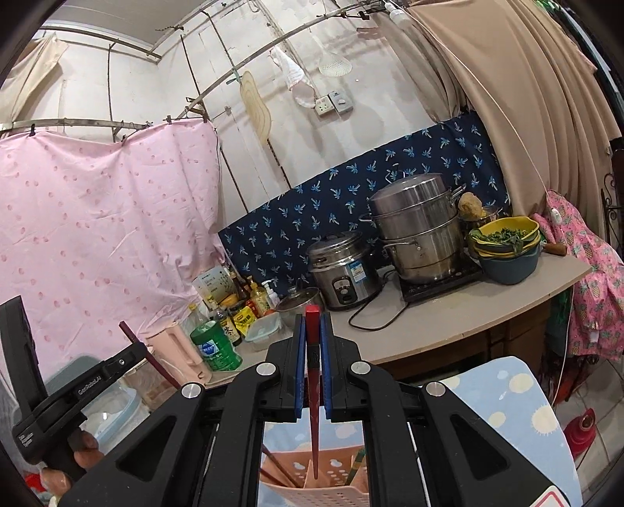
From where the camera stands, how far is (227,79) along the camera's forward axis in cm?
93.8

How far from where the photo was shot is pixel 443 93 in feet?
2.52

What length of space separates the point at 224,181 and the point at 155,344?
987mm

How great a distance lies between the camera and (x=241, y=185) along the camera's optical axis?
1262 millimetres

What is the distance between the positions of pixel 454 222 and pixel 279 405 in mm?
750

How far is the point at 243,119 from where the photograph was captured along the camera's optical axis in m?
1.14

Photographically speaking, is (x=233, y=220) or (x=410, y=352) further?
(x=233, y=220)

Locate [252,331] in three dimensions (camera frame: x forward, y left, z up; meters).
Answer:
(0.914, 0.241, -0.275)

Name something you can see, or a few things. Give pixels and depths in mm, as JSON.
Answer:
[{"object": "red chopstick", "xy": [312, 323], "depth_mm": 115}]

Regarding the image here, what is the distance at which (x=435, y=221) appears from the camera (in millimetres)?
641

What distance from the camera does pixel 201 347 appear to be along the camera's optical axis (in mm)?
744

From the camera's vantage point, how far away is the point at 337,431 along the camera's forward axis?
0.42 metres

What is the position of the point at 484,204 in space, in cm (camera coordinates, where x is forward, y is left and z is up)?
(80.2, -70.8, 24.0)

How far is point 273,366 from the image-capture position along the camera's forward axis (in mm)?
79

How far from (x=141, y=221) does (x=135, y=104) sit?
833 mm

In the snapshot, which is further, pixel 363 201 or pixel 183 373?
pixel 363 201

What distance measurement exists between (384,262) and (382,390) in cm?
110.2

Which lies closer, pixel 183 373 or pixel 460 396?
pixel 460 396
